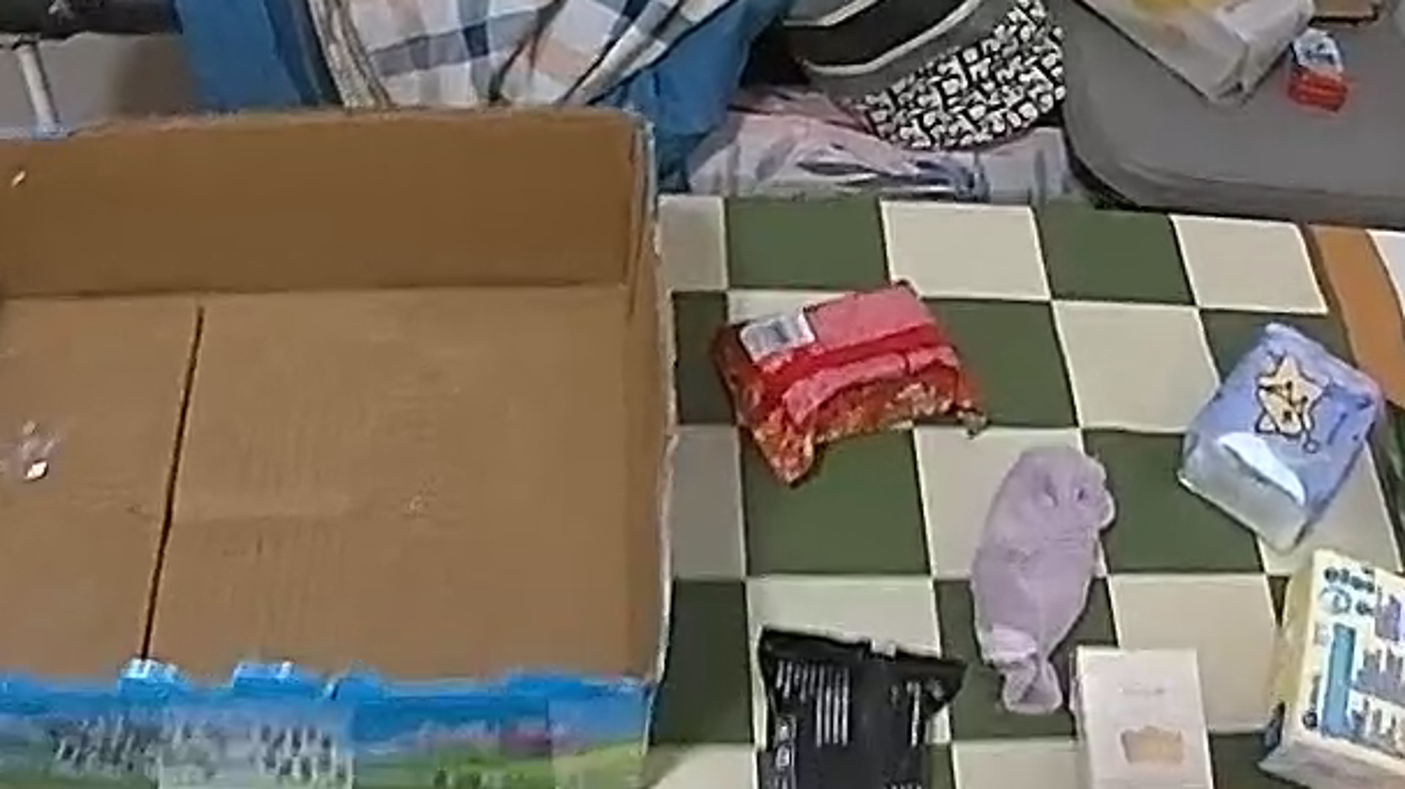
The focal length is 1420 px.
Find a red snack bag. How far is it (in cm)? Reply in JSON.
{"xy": [846, 366], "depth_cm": 59.7}
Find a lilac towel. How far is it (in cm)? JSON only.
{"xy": [1038, 542], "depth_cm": 55.2}
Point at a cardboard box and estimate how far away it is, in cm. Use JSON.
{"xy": [202, 450], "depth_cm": 58.6}
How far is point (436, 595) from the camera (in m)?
0.56
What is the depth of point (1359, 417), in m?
0.60
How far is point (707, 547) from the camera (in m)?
0.59
